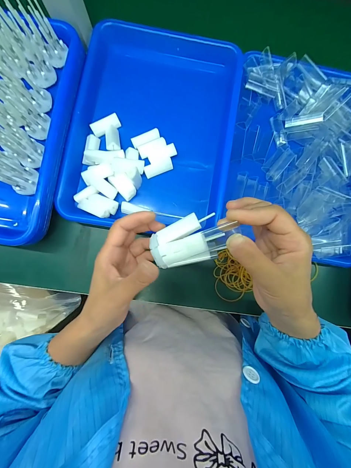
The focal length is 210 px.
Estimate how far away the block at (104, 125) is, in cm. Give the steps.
Endpoints: (92, 131), (118, 118)
Physical size ≈ 4.7 cm
Apparent size = √((118 − 92)² + (131 − 118)²) = 29 px
Depth = focal length × physical size ÷ apparent size = 210 × 4.7 ÷ 29 = 34.0 cm
